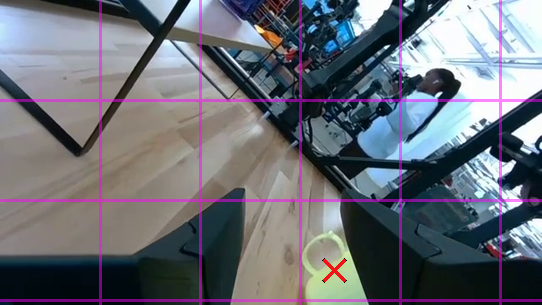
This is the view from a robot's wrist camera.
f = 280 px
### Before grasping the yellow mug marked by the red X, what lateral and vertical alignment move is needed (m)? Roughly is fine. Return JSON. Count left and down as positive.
{"left_m": -0.06, "down_m": 0.19}

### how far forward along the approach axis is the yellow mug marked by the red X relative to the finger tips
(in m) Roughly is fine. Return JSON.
{"estimate_m": 0.16}

